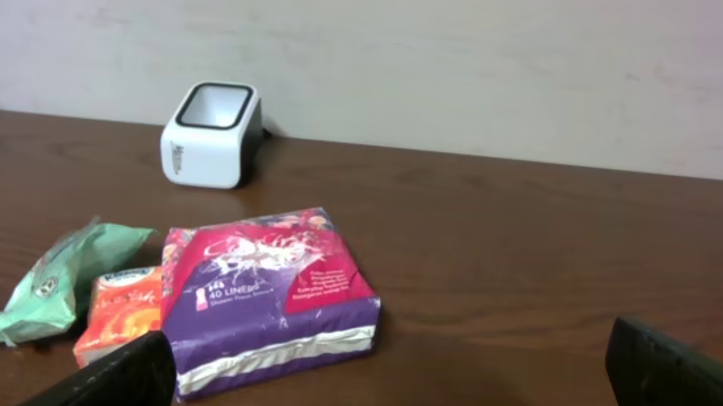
the point at 85,282 camera distance (cm) ... 30
the scanner @ 211,134 camera range (cm) ... 46
depth at the point at 21,24 (cm) ... 59
